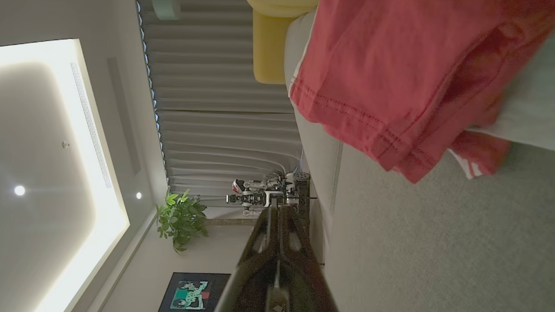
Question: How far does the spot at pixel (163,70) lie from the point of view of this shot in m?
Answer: Its depth is about 3.42 metres.

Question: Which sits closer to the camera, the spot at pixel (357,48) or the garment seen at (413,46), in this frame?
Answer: It's the garment seen at (413,46).

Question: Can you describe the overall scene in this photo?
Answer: The view is turned on its side and shows a room with a red piece of clothing lying on a light grey padded surface, next to something yellow. Behind it are grey curtains, a leafy green plant, a dark screen and some robotic-looking equipment. A dark gripper reaches in from the edge, and a recessed ceiling light glows on the other side.

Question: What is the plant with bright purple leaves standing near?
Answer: The leaves are green; it's near the grey curtains.

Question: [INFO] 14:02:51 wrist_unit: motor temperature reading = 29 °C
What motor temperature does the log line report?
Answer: 29 °C

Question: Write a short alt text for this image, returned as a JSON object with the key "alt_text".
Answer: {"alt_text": "Sideways view from a gripper camera of red clothing on a grey padded surface, with curtains and a plant behind"}

